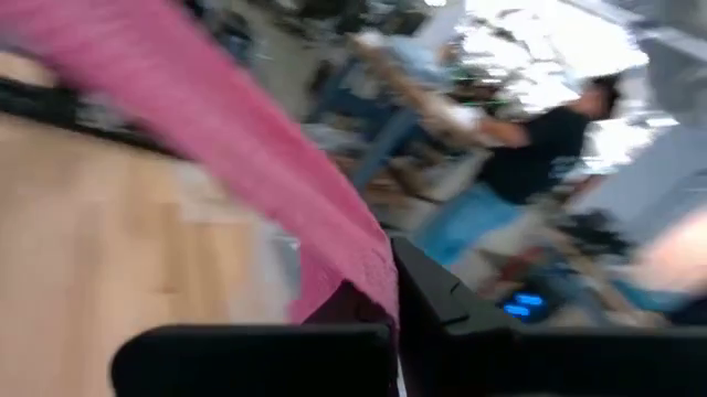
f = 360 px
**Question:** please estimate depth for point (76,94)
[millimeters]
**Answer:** 616 mm.

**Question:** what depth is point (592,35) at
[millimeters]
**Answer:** 3537 mm.

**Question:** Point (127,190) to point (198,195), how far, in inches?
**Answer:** 4.7 in.

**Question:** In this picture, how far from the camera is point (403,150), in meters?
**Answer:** 2.601 m.

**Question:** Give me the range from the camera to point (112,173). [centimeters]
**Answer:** 58.2 cm.

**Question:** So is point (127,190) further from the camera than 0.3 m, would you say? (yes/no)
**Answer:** Yes.

